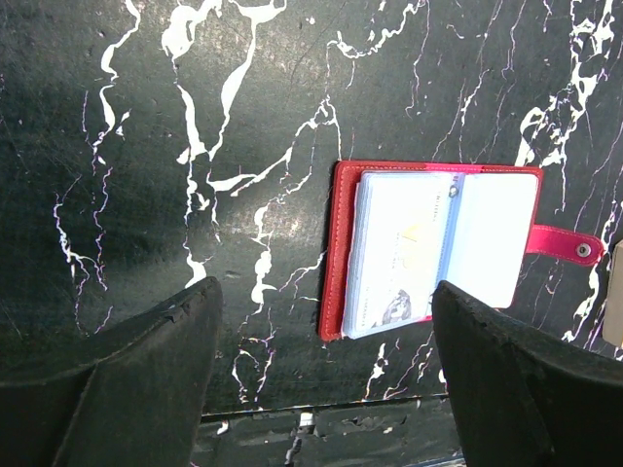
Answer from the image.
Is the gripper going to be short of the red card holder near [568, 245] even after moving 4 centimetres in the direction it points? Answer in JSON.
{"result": true}
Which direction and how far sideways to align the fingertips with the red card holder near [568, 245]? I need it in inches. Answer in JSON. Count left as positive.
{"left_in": -6.6}
